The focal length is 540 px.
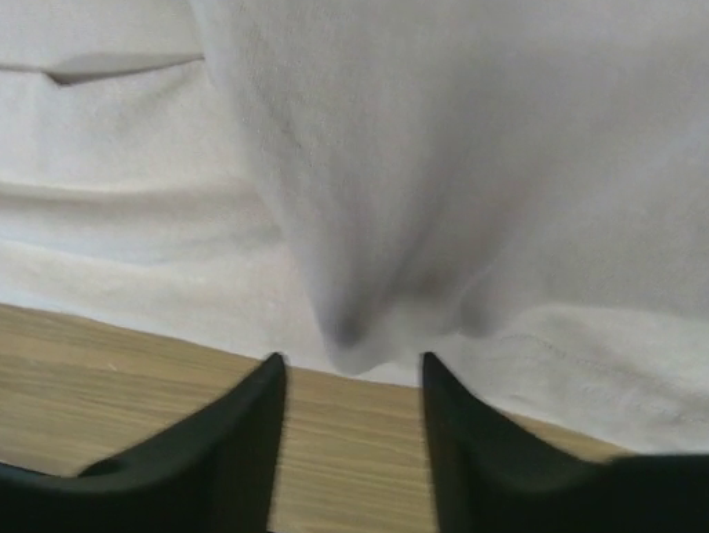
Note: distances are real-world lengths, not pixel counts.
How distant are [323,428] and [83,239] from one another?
0.419ft

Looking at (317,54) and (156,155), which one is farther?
(156,155)

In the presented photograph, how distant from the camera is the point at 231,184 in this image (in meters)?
0.171

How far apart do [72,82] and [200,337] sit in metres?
0.106

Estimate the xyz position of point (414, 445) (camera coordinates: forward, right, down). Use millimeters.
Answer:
(231, 26, 78)

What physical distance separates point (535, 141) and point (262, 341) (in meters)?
0.130

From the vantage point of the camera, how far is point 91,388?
0.948 ft

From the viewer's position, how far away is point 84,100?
169 mm

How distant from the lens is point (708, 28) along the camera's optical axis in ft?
0.361

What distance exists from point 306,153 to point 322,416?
0.131m

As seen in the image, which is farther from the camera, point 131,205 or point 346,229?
point 131,205

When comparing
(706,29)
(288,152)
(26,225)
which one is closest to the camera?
(706,29)

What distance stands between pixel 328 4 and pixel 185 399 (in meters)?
0.204

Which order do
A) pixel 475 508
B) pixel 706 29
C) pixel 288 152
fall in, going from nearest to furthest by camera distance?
pixel 475 508 < pixel 706 29 < pixel 288 152

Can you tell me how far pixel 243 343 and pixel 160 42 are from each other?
11.5 cm

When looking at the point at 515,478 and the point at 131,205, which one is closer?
the point at 515,478

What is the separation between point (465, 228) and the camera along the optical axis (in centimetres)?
15.2

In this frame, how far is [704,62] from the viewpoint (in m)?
0.114

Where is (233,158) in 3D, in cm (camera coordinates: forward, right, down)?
(16.4, -3.6, -3.2)

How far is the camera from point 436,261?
0.161 m

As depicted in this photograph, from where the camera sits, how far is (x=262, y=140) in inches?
6.03

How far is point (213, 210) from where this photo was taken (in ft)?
0.589

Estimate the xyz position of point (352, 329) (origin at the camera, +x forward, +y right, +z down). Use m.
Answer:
(0.187, -0.001, 0.022)
